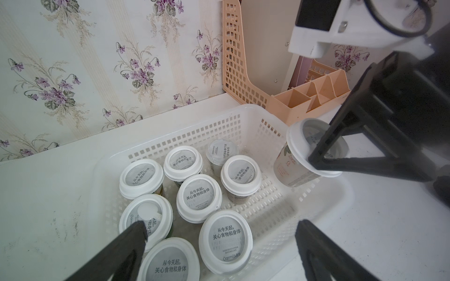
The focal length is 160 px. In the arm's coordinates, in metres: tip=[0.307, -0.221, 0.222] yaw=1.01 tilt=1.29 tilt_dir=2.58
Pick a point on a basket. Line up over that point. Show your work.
Basket: pixel (269, 206)
Going straight down, the gripper lands at: (222, 271)
Gap right in the picture ≈ 0.095 m
Gap up in the picture ≈ 0.109 m
Picture right, in the arm's axes = (cos(yaw), sin(yaw)) = (cos(1.01), sin(1.01)) = (0.532, 0.847)
Picture up, in the arm's axes = (-sin(yaw), cos(yaw)) = (-0.847, 0.532)
Move = gap right × picture right + gap up × picture up = 0.095 × (0.532, 0.847) + 0.109 × (-0.847, 0.532) = (-0.042, 0.138) m
New position = tip + move = (0.307, -0.221) + (-0.042, 0.138) = (0.265, -0.083) m
Distance to move = √((-0.042)² + 0.138²) = 0.144 m
Already lined up (within 0.02 m)? 0.144 ≥ 0.02, so no
